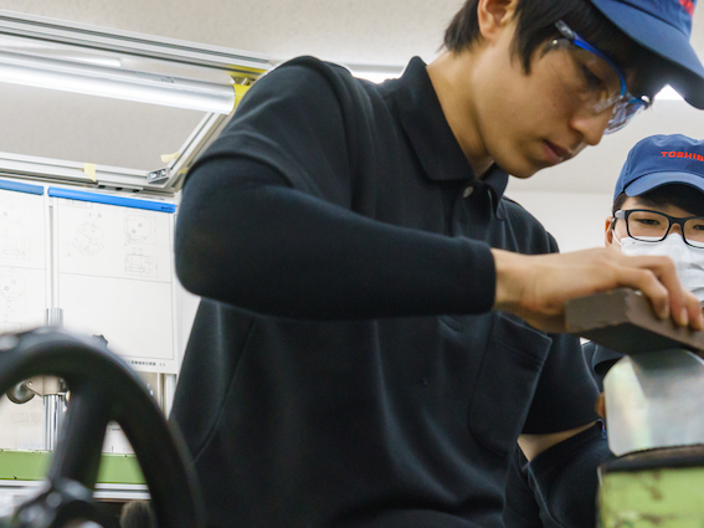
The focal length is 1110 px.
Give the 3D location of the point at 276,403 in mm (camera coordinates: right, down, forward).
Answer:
(-77, 142, 1143)

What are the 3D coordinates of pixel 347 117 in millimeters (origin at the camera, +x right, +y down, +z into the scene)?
(-5, -162, 1221)

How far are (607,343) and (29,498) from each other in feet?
1.96

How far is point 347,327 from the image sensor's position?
1.16m

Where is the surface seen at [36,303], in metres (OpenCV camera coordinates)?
(-1.00, 0.12, 3.57)

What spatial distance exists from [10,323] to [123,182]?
664 mm

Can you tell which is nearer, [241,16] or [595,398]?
[595,398]

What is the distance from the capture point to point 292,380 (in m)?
1.14

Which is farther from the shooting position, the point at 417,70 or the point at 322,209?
the point at 417,70

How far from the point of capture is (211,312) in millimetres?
1238

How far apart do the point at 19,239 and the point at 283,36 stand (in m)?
1.42

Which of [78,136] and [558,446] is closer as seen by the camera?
[558,446]

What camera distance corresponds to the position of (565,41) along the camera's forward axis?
1.23 m

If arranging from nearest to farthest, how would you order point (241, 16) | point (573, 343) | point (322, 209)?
point (322, 209)
point (573, 343)
point (241, 16)

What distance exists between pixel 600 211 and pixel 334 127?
203 inches

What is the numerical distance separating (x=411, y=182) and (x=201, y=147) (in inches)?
96.3

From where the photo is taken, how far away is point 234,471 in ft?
3.67

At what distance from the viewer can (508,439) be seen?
51.0 inches

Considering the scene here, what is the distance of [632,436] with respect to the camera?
3.61 ft

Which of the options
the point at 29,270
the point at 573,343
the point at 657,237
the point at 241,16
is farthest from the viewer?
the point at 241,16

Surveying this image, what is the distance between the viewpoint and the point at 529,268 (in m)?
1.00

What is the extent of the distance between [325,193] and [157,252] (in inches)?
105

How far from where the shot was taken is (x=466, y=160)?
1.33m
